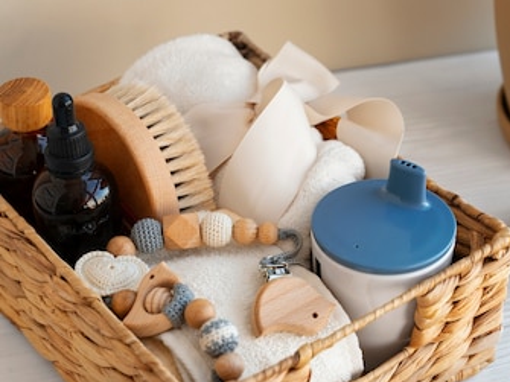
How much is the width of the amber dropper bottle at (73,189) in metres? About 0.044 meters.
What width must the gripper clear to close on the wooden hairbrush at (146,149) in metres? About 0.050 meters.
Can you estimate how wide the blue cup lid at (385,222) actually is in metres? About 0.078 meters.
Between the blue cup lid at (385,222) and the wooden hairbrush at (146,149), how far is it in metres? About 0.141 meters.
